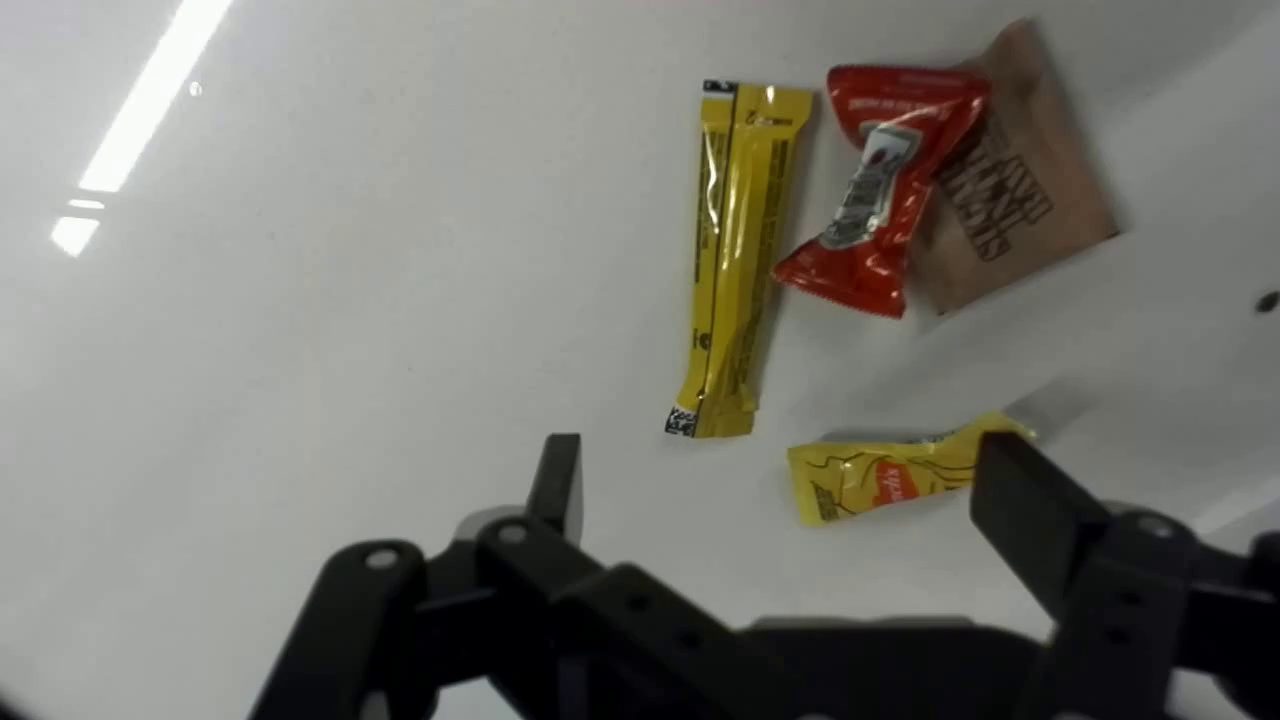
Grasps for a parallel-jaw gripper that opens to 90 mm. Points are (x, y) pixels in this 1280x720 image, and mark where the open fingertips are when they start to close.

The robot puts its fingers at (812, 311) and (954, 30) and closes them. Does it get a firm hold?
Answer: Yes

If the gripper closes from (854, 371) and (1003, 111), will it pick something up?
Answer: No

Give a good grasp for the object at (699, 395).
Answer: [[656, 164], [949, 250]]

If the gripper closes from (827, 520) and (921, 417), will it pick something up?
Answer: No

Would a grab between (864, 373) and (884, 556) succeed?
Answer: Yes

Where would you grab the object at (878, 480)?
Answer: [[867, 406], [877, 531]]

